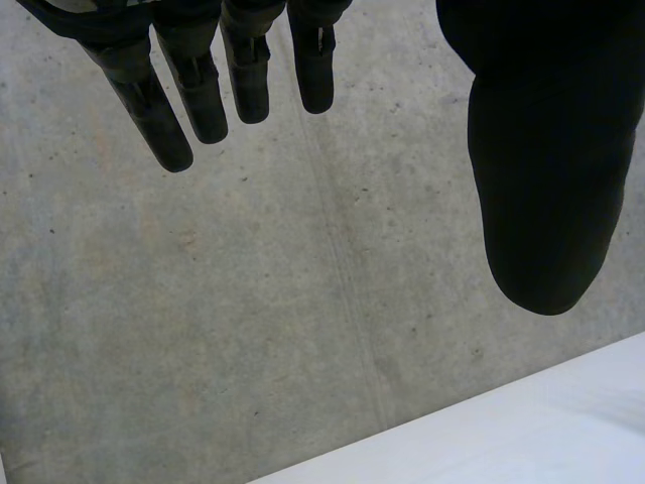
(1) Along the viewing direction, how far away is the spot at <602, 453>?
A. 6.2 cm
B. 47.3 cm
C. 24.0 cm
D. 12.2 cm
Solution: B
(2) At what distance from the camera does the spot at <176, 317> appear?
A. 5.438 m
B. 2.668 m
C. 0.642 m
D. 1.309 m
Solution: C
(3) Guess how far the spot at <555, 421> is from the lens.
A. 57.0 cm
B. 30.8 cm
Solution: A
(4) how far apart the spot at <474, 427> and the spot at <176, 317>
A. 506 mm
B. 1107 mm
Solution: A
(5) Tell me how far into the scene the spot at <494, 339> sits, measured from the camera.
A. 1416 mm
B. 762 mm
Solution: B
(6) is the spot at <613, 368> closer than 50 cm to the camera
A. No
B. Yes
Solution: A
